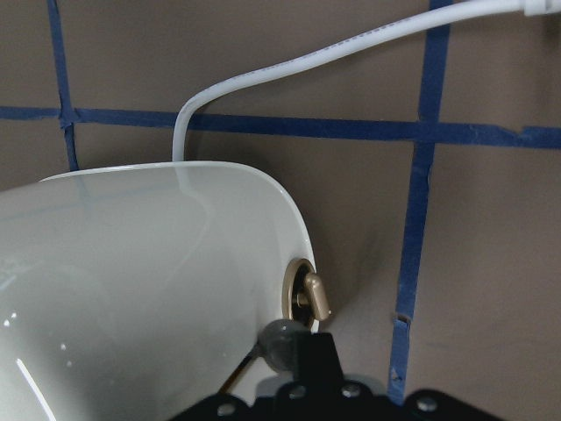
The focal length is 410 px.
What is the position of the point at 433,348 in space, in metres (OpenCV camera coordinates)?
(0.086, 0.078, 0.231)

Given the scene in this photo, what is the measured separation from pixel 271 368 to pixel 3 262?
0.337 ft

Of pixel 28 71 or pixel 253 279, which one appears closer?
pixel 253 279

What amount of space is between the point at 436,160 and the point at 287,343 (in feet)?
0.378

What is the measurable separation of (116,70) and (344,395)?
0.786 feet

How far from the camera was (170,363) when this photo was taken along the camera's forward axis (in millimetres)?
128

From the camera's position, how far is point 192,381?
5.24 inches

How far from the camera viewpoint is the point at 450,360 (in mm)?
229

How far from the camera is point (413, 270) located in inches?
8.77

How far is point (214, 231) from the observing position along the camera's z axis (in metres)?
0.166

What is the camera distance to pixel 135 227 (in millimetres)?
150

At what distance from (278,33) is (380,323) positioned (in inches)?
6.77

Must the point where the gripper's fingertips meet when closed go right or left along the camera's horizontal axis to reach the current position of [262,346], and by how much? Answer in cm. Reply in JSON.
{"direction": "left", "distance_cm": 2.0}

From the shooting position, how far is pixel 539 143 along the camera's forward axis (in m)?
0.183

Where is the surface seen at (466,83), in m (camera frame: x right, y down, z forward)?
(0.085, -0.058, 0.188)

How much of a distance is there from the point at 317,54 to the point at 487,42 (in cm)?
7.8

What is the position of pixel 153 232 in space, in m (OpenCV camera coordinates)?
(-0.047, 0.008, 0.151)

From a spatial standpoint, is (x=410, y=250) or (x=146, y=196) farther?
(x=410, y=250)

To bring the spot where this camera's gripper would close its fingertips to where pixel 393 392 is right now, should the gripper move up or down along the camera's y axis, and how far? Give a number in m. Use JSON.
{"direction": "down", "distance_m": 0.054}

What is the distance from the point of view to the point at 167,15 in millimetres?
237

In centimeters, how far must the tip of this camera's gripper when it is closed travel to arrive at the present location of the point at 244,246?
5.2

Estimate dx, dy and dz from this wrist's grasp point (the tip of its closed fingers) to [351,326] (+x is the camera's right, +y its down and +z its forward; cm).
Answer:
(3.0, 1.3, 8.8)

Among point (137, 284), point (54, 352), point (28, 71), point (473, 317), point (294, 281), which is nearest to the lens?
point (54, 352)

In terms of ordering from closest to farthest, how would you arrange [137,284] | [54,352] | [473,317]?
[54,352]
[137,284]
[473,317]

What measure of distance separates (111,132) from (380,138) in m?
0.180

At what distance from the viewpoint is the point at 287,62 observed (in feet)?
0.702

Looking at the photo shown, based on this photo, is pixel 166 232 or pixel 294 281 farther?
pixel 294 281
